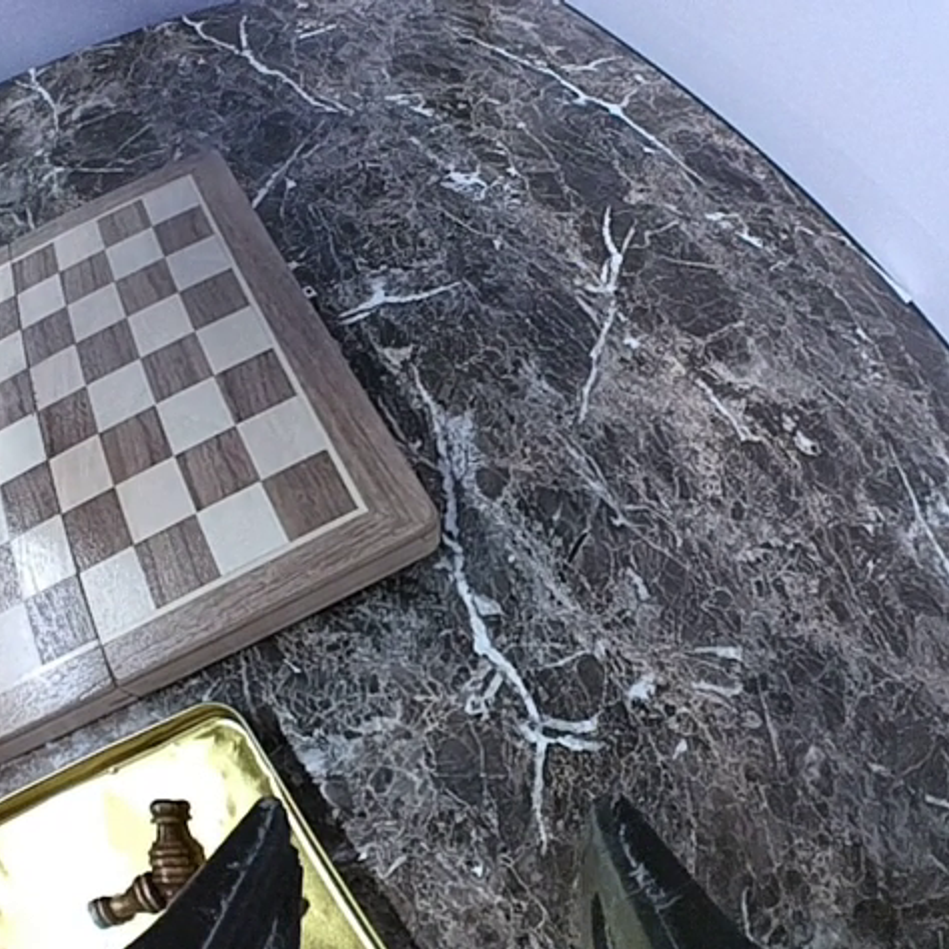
Relative to where the gripper currently aims, the gold tray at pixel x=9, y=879 lies one hundred seventy-nine millimetres to the left and one hundred fifty-four millimetres down.
I need to move sideways to line up with the board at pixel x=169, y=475, and the move is one hundred fifteen millimetres to the left.
Measured along the approach axis, the fingertips are short of the gold tray by fifty-nine millimetres.
The gripper's remaining advance to be level with the board is one hundred eighty-seven millimetres.
